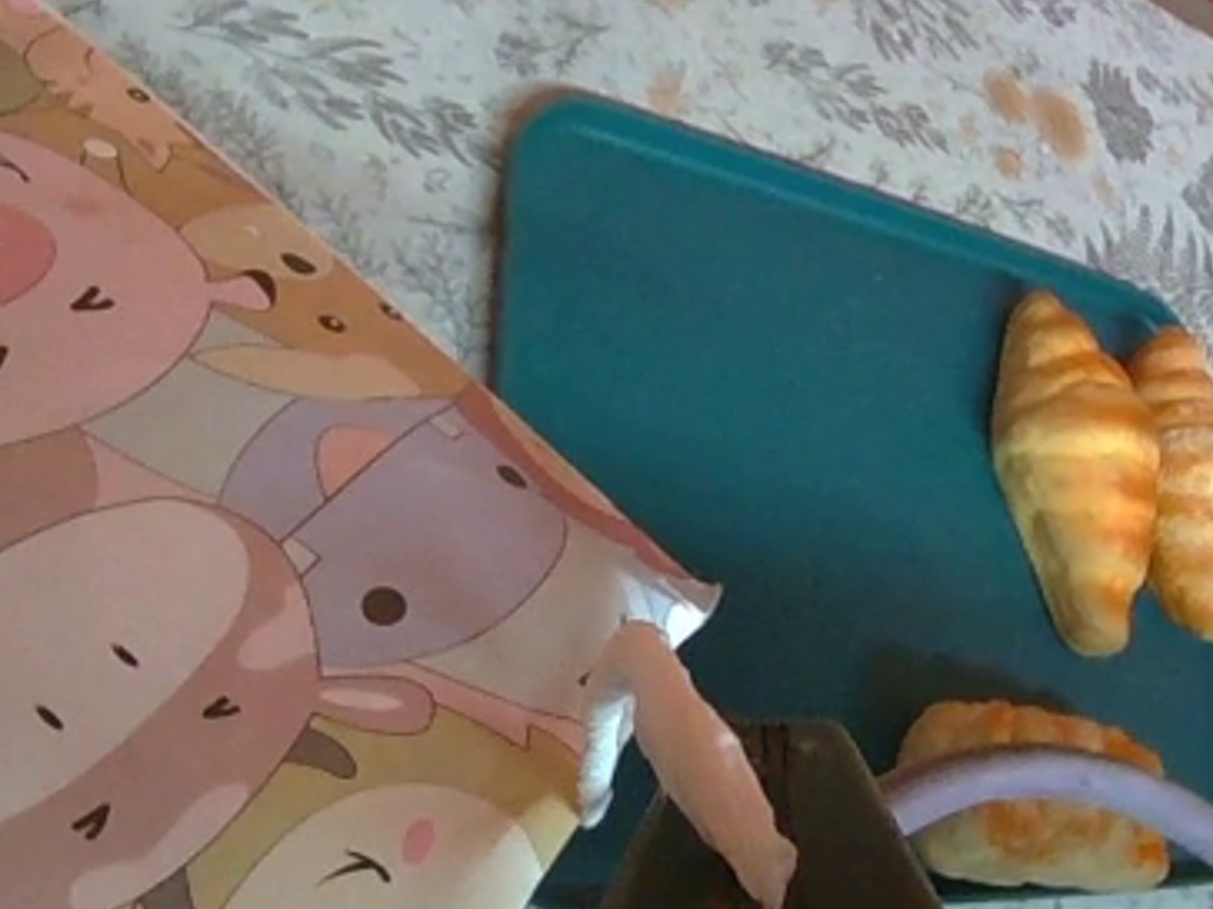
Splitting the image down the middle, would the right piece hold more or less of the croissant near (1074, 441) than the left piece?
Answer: More.
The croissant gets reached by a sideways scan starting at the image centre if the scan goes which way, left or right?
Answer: Right.
